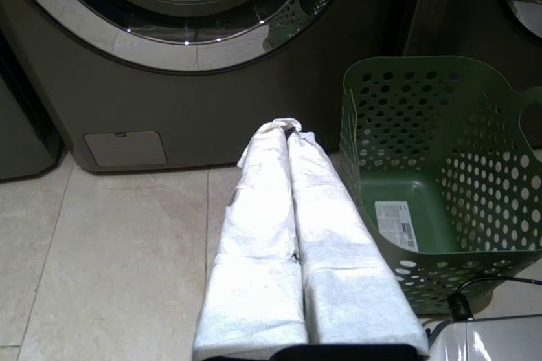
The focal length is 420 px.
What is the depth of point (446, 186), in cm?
86.7
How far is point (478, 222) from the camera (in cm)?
74.8
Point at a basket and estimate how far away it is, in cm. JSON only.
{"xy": [467, 204], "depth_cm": 78.9}
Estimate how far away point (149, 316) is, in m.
0.782
